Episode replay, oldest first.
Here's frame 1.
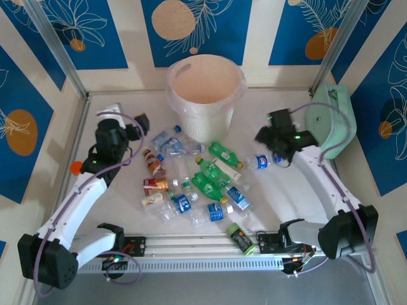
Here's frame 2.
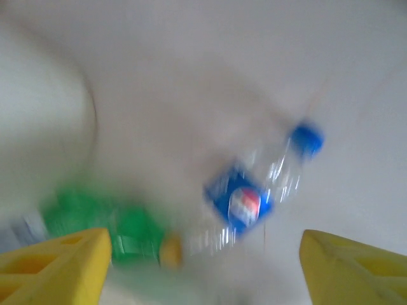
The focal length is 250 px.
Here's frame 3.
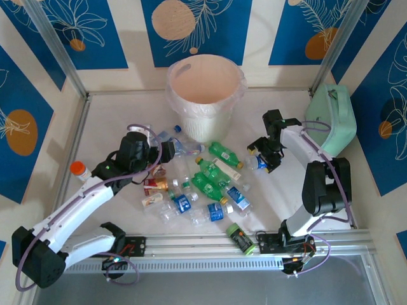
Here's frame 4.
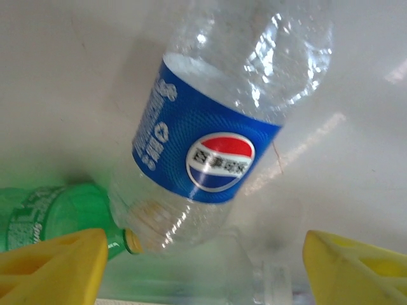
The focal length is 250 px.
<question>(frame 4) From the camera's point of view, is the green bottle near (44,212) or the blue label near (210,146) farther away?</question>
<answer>The green bottle.</answer>
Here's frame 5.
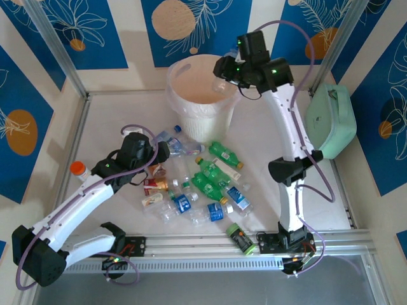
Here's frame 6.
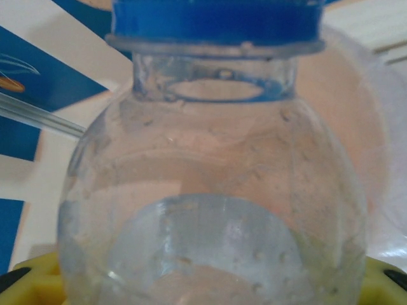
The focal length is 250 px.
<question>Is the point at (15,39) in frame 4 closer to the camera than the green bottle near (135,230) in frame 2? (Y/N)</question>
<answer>Y.</answer>
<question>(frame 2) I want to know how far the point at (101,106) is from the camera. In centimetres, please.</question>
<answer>Roughly 32 centimetres.</answer>
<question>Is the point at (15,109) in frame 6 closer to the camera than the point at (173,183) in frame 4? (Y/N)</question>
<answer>N.</answer>
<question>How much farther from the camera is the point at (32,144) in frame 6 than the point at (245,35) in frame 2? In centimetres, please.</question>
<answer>42 centimetres.</answer>
